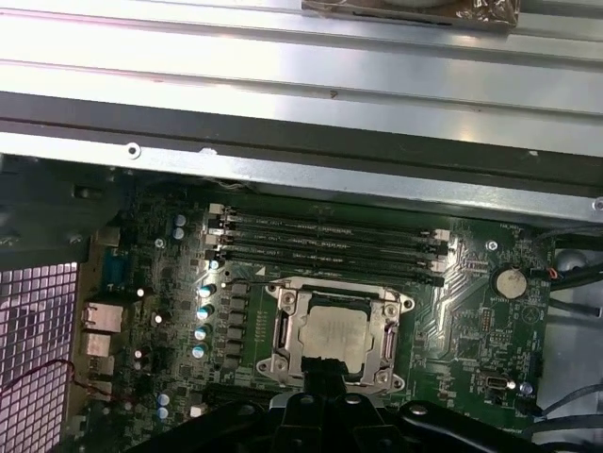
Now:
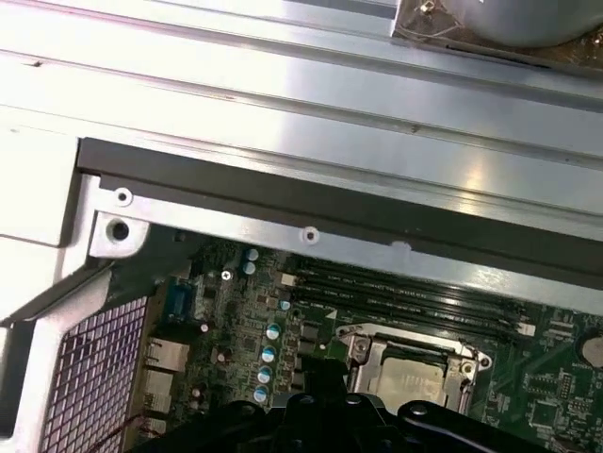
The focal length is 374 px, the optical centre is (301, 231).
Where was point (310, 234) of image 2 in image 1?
[132, 149]
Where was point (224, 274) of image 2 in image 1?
[157, 242]
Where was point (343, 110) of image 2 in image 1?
[262, 82]
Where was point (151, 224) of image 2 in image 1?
[3, 155]
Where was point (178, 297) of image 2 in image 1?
[116, 267]
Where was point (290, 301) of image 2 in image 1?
[217, 260]
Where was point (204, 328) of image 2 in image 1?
[141, 293]
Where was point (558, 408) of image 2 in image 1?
[480, 341]
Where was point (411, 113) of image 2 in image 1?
[326, 79]
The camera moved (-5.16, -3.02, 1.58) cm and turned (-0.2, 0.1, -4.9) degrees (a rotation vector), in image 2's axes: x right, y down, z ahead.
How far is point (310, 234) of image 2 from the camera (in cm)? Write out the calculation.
Same point in image 1: (132, 149)
Lens distortion: small
With the camera's turn undone = (132, 149) rotated by (0.2, -0.1, 4.9) degrees = (139, 133)
Parallax in x = 139 - 310 = -171 px
Pixels from centre = 139 - 301 = -162 px
Depth = (focal length * move right - pixels from centre * move ahead) / parallax = (374 * (-5.16) - (-162) * 1.58) / (-171) = (-1929.84 - (-255.96)) / (-171) = -1673.88 / (-171) = 9.8 cm
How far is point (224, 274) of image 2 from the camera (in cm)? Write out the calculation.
Same point in image 1: (157, 242)
Lens distortion: small
With the camera's turn undone = (157, 242) rotated by (0.2, -0.1, 4.9) degrees = (156, 228)
Parallax in x = 156 - 224 = -68 px
Pixels from centre = 156 - 301 = -145 px
Depth = (focal length * move right - pixels from centre * move ahead) / parallax = (374 * (-5.16) - (-145) * 1.58) / (-68) = (-1929.84 - (-229.1)) / (-68) = -1700.74 / (-68) = 25.0 cm
